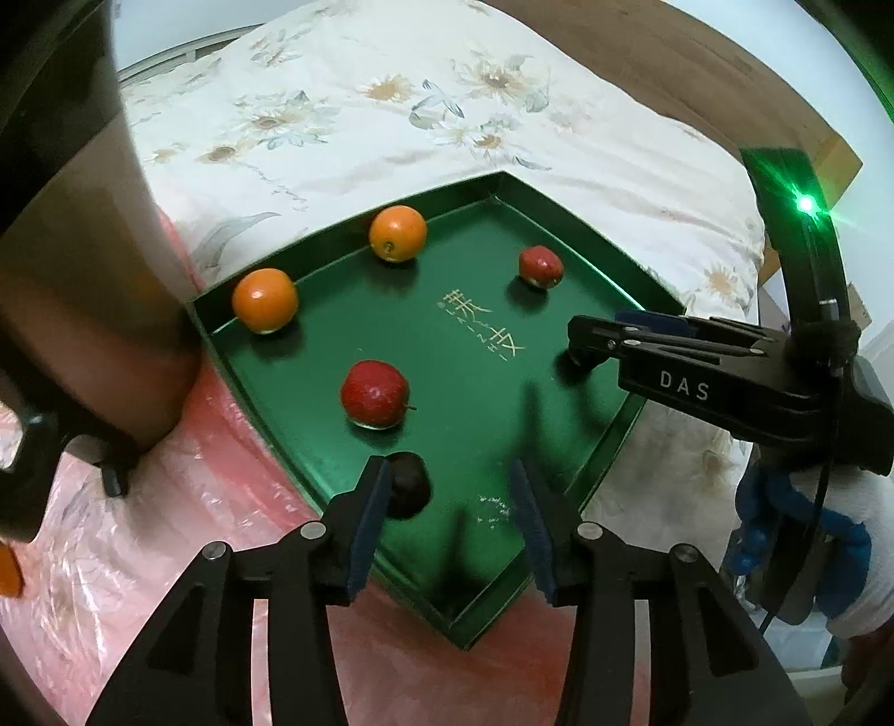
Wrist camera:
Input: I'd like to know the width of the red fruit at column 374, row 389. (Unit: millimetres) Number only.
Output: 31
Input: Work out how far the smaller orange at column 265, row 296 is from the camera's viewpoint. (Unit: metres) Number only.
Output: 0.163
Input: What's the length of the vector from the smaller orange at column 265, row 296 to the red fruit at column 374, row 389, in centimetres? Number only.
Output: 8.3
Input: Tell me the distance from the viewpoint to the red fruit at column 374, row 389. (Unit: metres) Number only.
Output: 0.150
